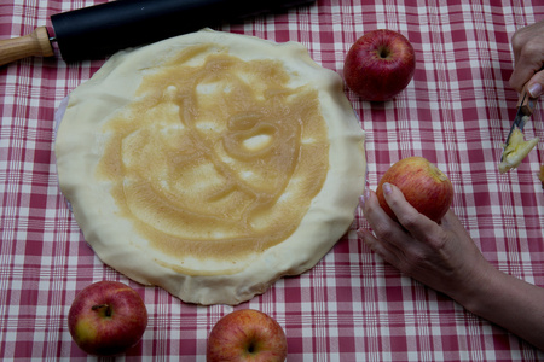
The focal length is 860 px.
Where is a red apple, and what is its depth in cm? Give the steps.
Location: (106, 317)
Opposite edges: (70, 332), (144, 304)
Apparent size = sqrt((144 - 70)^2 + (332 - 304)^2) = 79 px
Physical size ≈ 7.1 cm
Distance = focal length * physical size / apparent size = 860 * 7.1 / 79 = 77.3 cm
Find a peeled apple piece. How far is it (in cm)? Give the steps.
Location: (516, 151)
Opposite edges: (501, 173), (524, 139)
Apparent size = sqrt((524 - 501)^2 + (173 - 139)^2) = 41 px
Physical size ≈ 4.1 cm
Distance = focal length * physical size / apparent size = 860 * 4.1 / 41 = 86.0 cm
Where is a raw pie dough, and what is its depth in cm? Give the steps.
Location: (210, 164)
Opposite edges: (58, 164), (365, 167)
Apparent size = sqrt((365 - 58)^2 + (167 - 164)^2) = 307 px
Physical size ≈ 30.2 cm
Distance = focal length * physical size / apparent size = 860 * 30.2 / 307 = 84.6 cm
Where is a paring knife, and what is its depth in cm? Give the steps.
Location: (522, 112)
Opposite edges: (503, 156), (530, 95)
Apparent size = sqrt((530 - 503)^2 + (156 - 95)^2) = 67 px
Physical size ≈ 6.7 cm
Distance = focal length * physical size / apparent size = 860 * 6.7 / 67 = 86.0 cm
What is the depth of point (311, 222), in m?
0.83
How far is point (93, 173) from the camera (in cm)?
83.5
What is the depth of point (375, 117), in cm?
89.8
